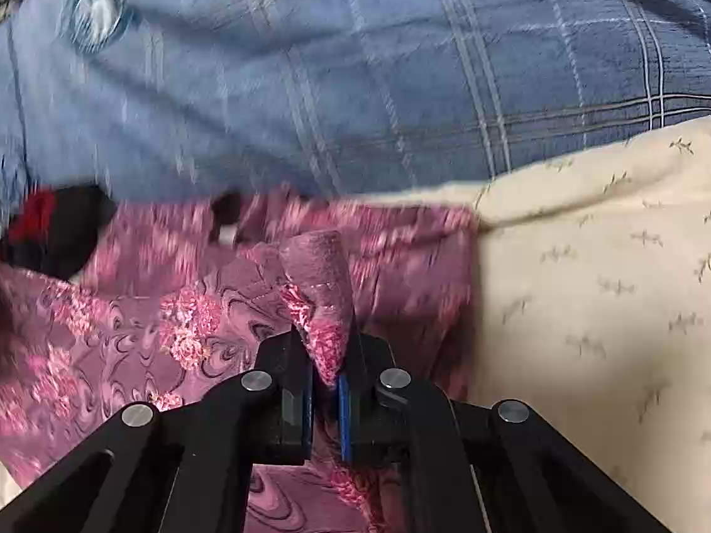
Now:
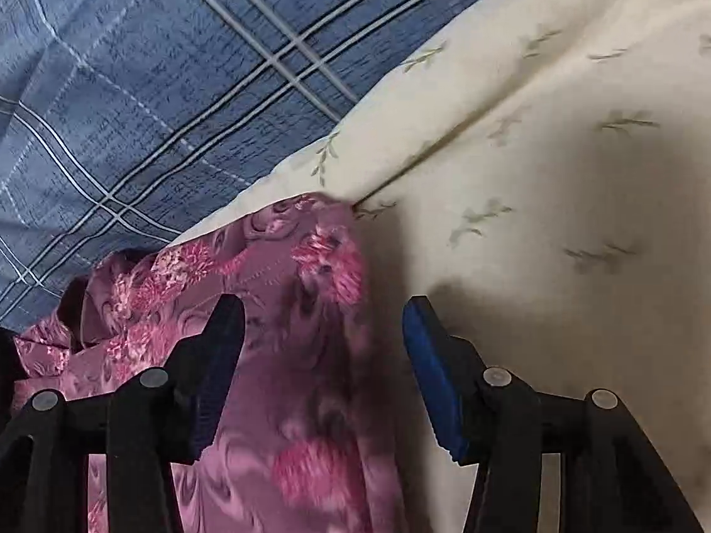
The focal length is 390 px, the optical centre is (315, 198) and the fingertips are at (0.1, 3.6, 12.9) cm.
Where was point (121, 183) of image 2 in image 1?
[337, 146]
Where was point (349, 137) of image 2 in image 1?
[499, 189]
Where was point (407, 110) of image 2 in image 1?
[537, 188]
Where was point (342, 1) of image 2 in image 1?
[533, 112]
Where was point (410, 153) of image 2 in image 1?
[531, 210]
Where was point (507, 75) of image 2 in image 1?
[597, 192]
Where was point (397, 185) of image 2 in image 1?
[517, 227]
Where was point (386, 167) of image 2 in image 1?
[514, 214]
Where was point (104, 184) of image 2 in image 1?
[323, 140]
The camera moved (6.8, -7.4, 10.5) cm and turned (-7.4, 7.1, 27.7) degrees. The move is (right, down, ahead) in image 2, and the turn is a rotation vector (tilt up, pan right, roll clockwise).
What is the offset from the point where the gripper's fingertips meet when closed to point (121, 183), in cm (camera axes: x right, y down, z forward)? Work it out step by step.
Same point in image 1: (337, 146)
Lens distortion: too large to triangulate
Depth by eye ≈ 22.8 cm
Right of the camera ≈ -12.5 cm
Down from the camera ≈ -0.9 cm
From the fingertips = (right, down, depth) - fingertips = (-12.5, -0.9, 22.8) - (0.1, 3.6, 12.9) = (-12.6, -4.5, 9.9) cm
Would the fingertips close on that exact spot? no
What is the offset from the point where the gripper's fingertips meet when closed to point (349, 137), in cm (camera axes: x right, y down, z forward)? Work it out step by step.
Same point in image 1: (499, 189)
Lens distortion: too large to triangulate
Depth by eye ≈ 19.1 cm
Right of the camera = (x - centre x) × depth / focal length = (349 - 315) × 19.1 / 390 = 1.7 cm
Down from the camera = (y - centre y) × depth / focal length = (137 - 198) × 19.1 / 390 = -3.0 cm
From the fingertips = (right, down, depth) - fingertips = (1.7, -3.0, 19.1) - (0.1, 3.6, 12.9) = (1.6, -6.6, 6.2) cm
Would the fingertips close on that exact spot? no
